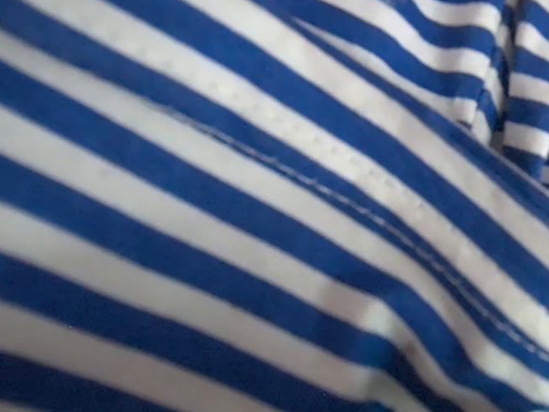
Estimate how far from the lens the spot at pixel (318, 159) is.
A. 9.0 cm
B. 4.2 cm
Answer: A
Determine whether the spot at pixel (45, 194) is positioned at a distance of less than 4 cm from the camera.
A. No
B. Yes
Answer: A
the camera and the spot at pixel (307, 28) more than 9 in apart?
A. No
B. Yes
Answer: A
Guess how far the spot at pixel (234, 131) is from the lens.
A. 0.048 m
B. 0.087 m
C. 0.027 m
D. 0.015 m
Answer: B
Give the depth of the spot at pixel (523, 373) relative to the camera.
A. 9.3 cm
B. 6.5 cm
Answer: A
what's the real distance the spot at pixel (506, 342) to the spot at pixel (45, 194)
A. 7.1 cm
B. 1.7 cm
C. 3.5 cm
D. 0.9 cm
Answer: A
